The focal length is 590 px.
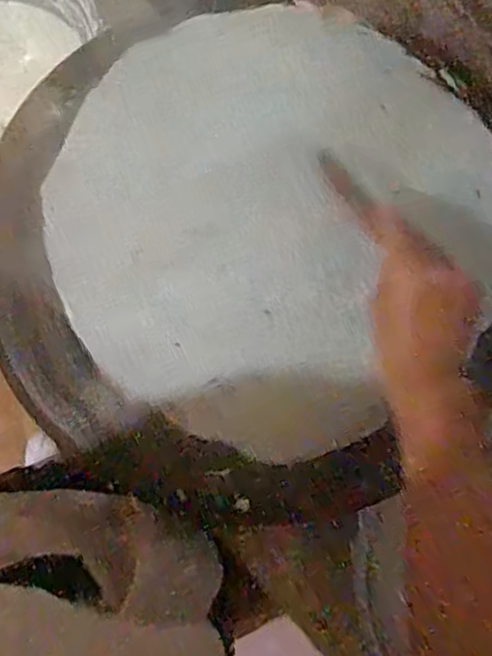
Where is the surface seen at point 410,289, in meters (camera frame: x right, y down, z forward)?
(0.152, -0.039, 0.559)

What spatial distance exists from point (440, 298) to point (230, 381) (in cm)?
20.5

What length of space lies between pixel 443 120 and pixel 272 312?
0.957 feet

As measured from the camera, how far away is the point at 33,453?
127.5cm

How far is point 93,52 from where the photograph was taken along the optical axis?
0.604 metres

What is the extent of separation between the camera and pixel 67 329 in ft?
1.794

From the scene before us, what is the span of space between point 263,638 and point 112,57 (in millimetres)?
1190

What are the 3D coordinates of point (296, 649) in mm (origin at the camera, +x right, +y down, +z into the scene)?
(95, 614, 1276)

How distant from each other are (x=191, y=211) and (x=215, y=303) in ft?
0.333

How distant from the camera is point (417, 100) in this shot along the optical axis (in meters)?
0.626

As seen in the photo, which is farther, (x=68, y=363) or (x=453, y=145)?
(x=453, y=145)

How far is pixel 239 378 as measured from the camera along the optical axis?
0.548 meters

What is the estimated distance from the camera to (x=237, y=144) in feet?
1.941

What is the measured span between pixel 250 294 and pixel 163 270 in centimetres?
8.8

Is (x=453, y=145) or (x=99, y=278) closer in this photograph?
(x=99, y=278)

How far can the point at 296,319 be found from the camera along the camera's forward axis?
1.791ft

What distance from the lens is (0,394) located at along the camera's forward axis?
138.6 cm

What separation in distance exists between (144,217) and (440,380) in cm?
31.4

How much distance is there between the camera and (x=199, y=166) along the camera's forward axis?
1.939ft

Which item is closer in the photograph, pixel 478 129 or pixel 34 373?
pixel 34 373

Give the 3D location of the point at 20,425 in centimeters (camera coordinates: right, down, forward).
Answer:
(-51.8, 21.7, 138.7)
